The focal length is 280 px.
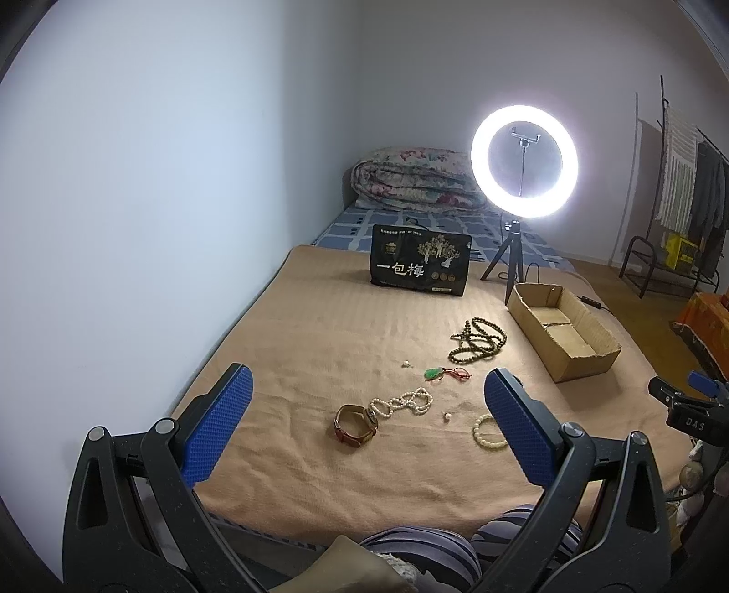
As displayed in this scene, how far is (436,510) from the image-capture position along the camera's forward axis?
0.808 feet

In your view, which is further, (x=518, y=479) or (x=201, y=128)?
(x=201, y=128)

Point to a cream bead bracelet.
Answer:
[487,433]

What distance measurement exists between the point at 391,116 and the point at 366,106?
17.8 centimetres

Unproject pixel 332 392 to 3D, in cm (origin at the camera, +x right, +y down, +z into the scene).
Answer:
(-5.0, 15.9, 41.1)

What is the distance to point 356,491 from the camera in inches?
10.72

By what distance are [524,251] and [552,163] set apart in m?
0.569

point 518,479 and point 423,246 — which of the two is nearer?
point 518,479

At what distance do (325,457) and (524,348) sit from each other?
0.419m

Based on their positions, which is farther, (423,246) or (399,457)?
(423,246)

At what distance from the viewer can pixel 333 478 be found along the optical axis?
288 mm

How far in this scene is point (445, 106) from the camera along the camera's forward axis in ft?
4.772

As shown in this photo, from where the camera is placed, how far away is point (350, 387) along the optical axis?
1.379 feet

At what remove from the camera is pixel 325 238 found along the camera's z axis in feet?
3.405

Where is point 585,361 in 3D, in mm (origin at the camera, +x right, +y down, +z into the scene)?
(383, 127, 367)

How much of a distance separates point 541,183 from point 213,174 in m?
0.693

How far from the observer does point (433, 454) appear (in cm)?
31.8

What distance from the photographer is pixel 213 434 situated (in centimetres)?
7.6
